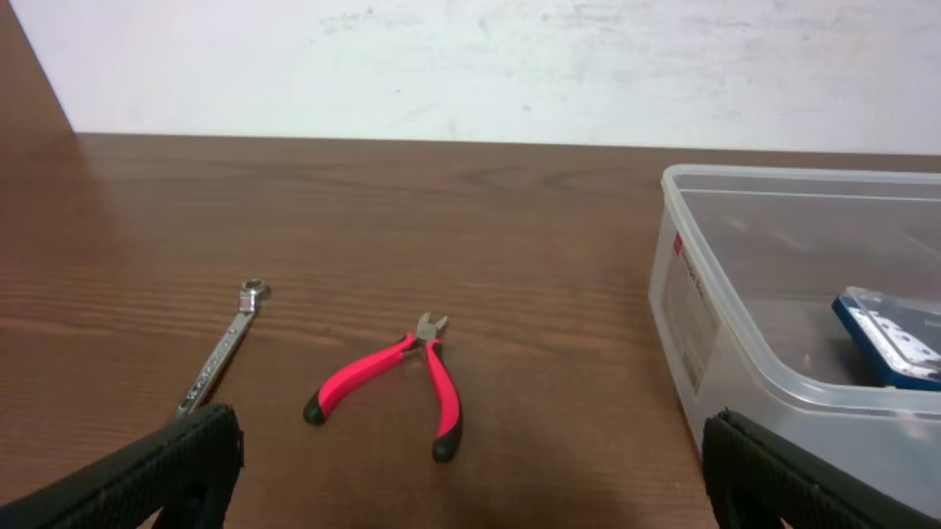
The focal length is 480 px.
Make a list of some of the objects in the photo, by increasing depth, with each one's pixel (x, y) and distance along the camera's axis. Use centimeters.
1. red pliers: [427, 334]; 30.9 cm
2. clear plastic bin: [750, 263]; 33.9 cm
3. silver wrench: [253, 291]; 34.2 cm

